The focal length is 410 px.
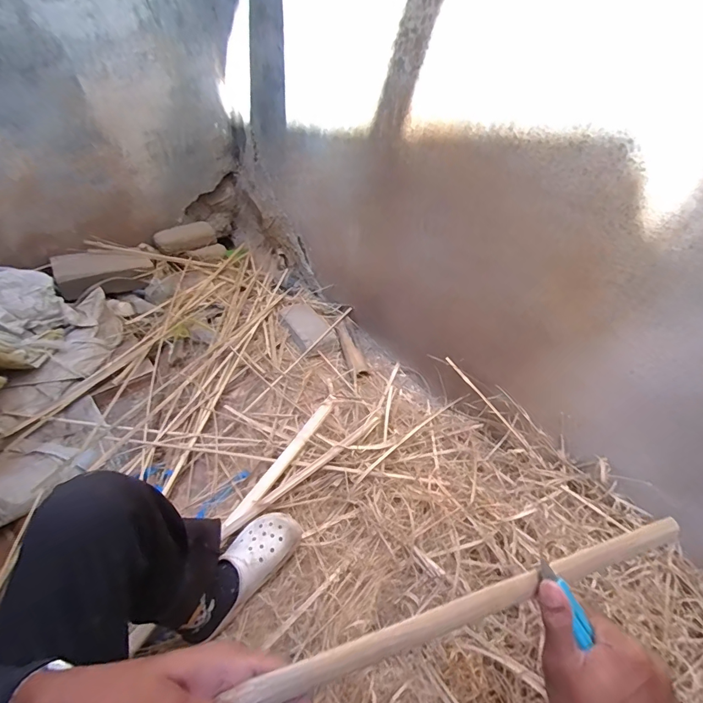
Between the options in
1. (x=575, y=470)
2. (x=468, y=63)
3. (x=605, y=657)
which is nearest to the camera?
(x=605, y=657)

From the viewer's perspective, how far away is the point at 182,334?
3.980ft

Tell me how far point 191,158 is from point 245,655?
57.10 inches

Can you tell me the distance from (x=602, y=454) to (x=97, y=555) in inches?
33.21

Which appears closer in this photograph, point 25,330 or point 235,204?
point 25,330

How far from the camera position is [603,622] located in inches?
12.24

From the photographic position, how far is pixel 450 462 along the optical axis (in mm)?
951

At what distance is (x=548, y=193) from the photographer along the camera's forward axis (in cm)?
69.7

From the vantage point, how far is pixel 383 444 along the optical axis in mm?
927

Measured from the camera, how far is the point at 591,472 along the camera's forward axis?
846mm

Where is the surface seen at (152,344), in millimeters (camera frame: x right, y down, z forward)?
(-556, -21, 1153)

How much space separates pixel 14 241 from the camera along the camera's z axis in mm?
1168

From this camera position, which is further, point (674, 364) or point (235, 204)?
point (235, 204)

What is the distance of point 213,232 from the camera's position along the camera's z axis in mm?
1533

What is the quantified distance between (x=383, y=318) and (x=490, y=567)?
0.741 meters

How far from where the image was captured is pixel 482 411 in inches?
39.77

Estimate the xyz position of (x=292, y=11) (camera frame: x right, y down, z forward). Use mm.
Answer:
(-140, -808, 979)

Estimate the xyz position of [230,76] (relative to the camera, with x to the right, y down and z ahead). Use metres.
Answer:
(-0.370, -0.840, 1.259)

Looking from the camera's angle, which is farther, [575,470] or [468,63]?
[575,470]

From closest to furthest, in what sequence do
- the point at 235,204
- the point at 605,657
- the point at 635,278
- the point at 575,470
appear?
the point at 605,657, the point at 635,278, the point at 575,470, the point at 235,204

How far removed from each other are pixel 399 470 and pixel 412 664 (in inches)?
13.92

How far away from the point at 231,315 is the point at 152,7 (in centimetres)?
82.3

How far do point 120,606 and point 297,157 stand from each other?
1169 mm
